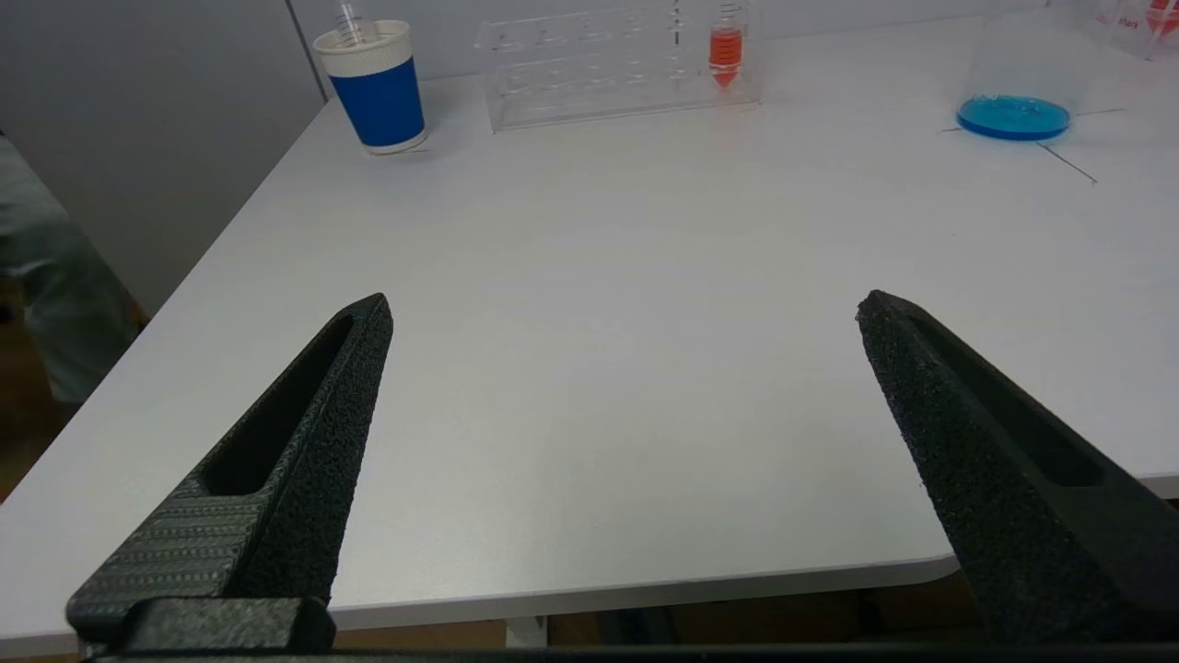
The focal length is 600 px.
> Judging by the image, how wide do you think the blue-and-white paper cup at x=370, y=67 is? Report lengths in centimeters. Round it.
Looks like 7 centimeters.
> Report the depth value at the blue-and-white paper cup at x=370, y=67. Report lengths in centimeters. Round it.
Approximately 47 centimeters.
